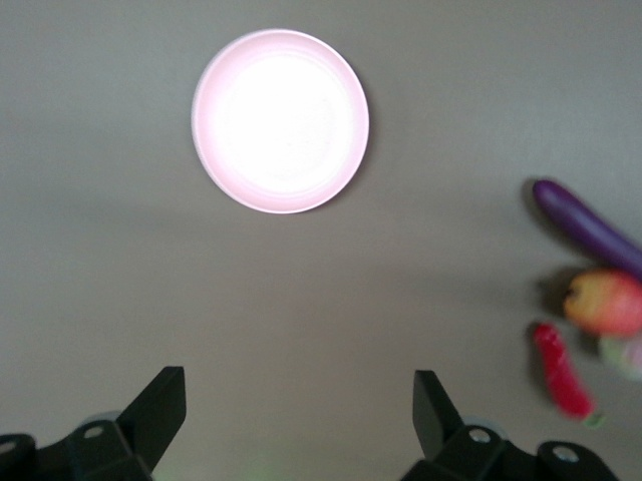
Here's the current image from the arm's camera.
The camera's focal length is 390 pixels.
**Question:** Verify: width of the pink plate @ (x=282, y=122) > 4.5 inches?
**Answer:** yes

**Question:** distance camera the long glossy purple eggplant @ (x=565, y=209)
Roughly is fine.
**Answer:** 17 inches

